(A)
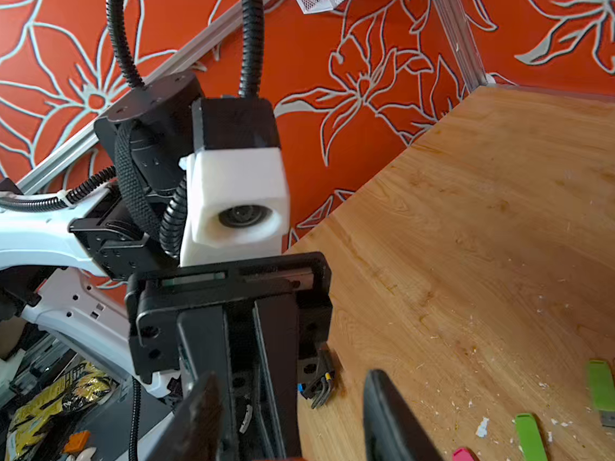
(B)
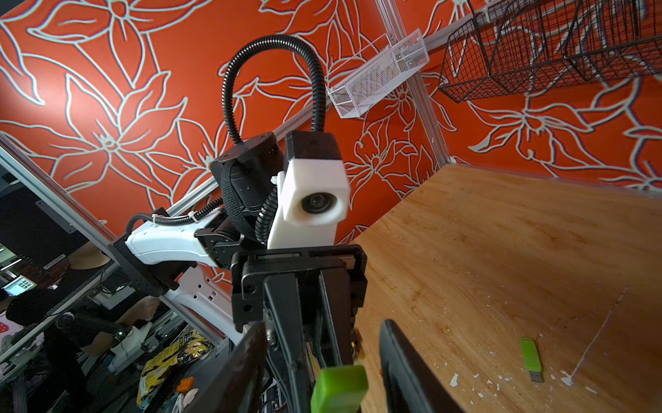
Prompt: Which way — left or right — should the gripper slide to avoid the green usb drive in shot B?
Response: Left

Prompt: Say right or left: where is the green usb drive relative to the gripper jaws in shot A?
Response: Right

